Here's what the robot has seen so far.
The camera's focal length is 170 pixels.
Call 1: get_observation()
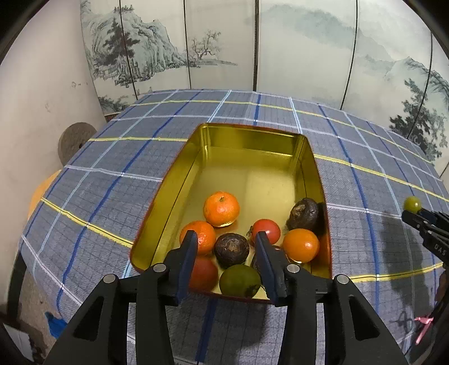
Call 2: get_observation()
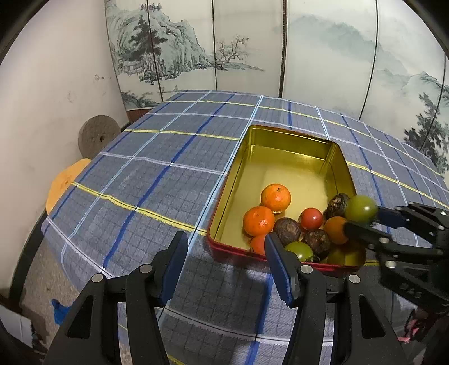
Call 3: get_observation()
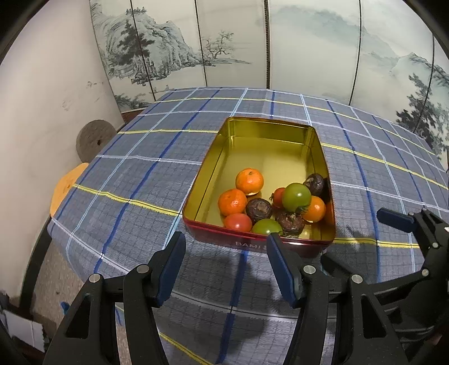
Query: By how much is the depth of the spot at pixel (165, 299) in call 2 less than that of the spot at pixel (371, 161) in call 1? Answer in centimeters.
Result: 21.8 cm
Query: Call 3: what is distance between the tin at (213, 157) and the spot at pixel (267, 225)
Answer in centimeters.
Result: 14.7 cm
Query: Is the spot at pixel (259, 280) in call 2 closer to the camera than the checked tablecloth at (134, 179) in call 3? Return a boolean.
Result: True
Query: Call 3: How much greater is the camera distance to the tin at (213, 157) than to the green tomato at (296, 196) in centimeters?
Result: 9.1 cm
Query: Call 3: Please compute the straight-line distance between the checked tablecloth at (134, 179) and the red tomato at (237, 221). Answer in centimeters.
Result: 22.4 cm
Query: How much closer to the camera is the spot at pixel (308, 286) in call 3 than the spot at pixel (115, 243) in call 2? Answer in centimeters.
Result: 13.6 cm
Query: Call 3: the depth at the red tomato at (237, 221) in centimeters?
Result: 20.0 cm
